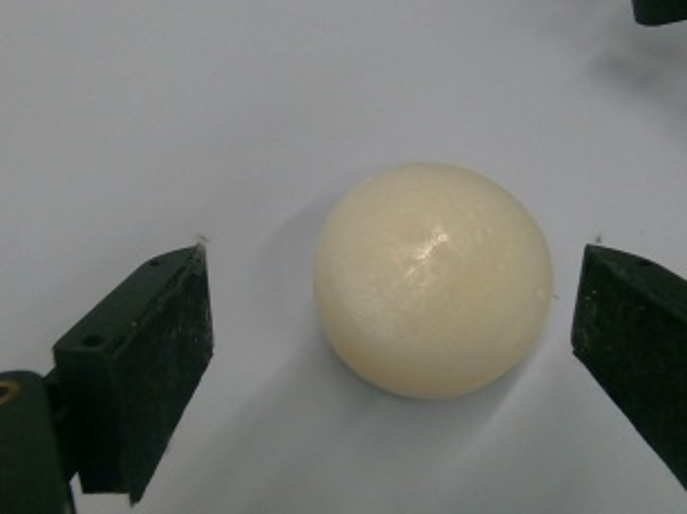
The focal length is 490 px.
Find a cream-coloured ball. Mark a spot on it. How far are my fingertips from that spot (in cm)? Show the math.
Where the fingertips would meet: at (384, 278), depth: about 11.4 cm
Cream-coloured ball: at (433, 275), depth: about 12.6 cm
Forward = object depth - fingertip depth = 12.6 - 11.4 = 1.2 cm
Right of the fingertips: about 1.4 cm
Down from the fingertips: about 0.0 cm
Straight-line distance = sqrt(forward^2 + right^2 + down^2) = sqrt(1.2^2 + 1.4^2 + 0.0^2) = 1.8 cm
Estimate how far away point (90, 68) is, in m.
0.208
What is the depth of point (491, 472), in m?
0.135
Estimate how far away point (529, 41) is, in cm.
22.1
